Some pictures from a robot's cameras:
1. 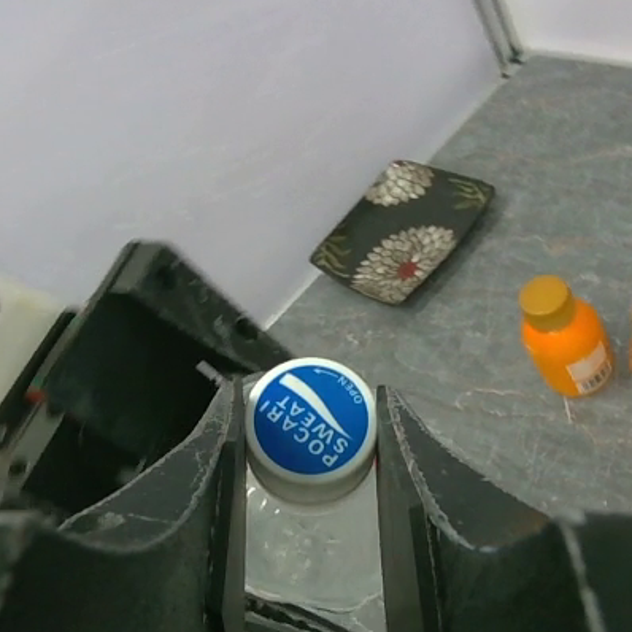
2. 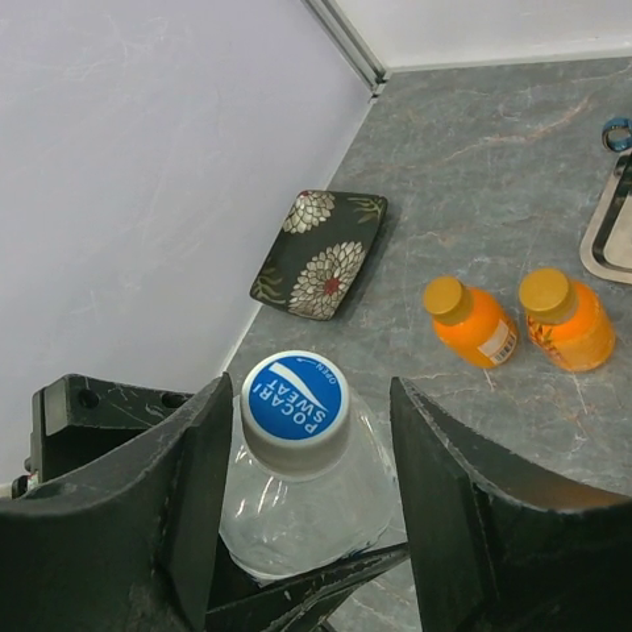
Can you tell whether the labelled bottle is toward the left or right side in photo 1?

Right

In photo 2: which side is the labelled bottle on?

Right

